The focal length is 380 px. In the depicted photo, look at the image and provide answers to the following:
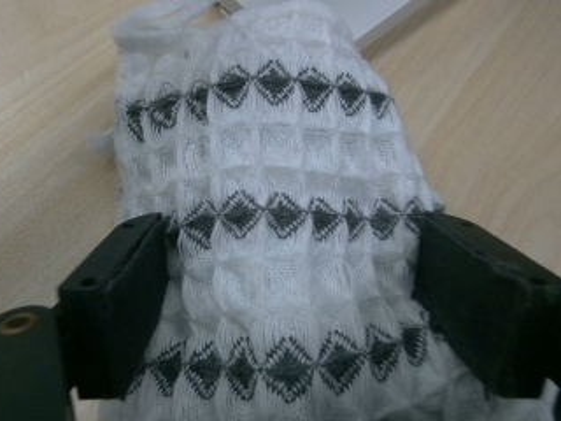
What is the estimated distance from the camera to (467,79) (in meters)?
0.150

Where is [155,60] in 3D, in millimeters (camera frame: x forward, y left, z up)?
(109, 37, 44)

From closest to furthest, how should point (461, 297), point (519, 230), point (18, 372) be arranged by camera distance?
point (18, 372)
point (461, 297)
point (519, 230)

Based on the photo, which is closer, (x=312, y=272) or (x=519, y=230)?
(x=312, y=272)

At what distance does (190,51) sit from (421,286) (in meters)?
0.084

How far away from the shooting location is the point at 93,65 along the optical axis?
0.132 meters

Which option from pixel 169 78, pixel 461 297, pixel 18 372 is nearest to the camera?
pixel 18 372

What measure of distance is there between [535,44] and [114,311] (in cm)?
18.5

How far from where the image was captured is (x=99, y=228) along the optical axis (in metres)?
0.110

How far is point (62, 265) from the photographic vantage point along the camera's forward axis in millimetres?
106

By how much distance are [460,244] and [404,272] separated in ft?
0.055

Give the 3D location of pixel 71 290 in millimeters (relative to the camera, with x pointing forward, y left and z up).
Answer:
(62, 35, -13)

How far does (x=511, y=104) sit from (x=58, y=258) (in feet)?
0.543

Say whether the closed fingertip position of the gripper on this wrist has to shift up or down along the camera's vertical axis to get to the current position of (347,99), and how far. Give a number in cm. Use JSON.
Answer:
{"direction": "up", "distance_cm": 3.5}

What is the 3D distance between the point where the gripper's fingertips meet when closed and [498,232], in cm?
6.8

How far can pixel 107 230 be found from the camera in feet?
0.350

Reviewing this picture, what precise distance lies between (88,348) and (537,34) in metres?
0.197

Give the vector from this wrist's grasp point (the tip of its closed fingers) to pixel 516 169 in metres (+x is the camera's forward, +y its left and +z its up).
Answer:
(0.023, -0.078, 0.022)

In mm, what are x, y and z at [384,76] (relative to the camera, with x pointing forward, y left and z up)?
(145, -39, 51)

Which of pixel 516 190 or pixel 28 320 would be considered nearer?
pixel 28 320

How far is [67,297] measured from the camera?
0.203 ft

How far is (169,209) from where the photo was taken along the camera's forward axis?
9.0cm

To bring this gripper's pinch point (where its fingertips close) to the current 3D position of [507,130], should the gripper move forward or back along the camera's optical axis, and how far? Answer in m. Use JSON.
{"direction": "forward", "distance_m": 0.029}

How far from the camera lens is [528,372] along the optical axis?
0.067m

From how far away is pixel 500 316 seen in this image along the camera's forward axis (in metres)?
0.069

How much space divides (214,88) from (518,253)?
0.074 metres

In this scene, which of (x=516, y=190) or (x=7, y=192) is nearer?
(x=7, y=192)
